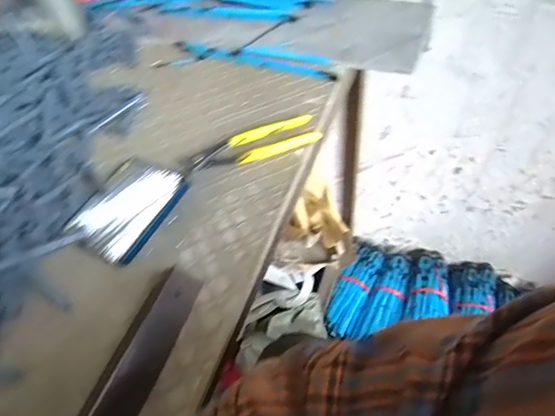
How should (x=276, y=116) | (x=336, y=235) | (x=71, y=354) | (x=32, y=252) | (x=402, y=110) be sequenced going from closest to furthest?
(x=71, y=354) < (x=32, y=252) < (x=276, y=116) < (x=402, y=110) < (x=336, y=235)

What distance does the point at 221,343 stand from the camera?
383mm

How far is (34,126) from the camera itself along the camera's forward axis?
0.552 metres

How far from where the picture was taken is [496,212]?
39.54 inches

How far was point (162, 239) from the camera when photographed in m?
0.459

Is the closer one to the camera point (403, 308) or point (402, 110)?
point (402, 110)

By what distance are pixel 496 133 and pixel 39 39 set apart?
840 millimetres

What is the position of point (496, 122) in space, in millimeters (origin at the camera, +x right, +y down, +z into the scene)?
(429, -167, 829)

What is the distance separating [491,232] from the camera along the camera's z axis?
1.061 m

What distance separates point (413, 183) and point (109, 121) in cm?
72.7

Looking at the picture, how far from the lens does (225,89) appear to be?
629 millimetres

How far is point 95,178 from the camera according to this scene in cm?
51.2

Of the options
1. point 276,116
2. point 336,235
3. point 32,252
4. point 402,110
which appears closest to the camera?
point 32,252

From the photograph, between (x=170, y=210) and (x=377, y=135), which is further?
(x=377, y=135)

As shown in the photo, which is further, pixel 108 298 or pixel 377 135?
pixel 377 135

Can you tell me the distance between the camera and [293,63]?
634mm

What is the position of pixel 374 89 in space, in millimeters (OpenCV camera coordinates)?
(200, -245, 875)

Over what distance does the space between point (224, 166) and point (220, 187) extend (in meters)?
0.033

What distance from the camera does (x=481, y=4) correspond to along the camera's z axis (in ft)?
2.236

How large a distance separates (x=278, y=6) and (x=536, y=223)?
29.79 inches

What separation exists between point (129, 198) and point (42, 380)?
0.203 meters

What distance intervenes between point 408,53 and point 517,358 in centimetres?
54.6

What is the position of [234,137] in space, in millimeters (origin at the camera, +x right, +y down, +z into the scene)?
(-55, -90, 542)
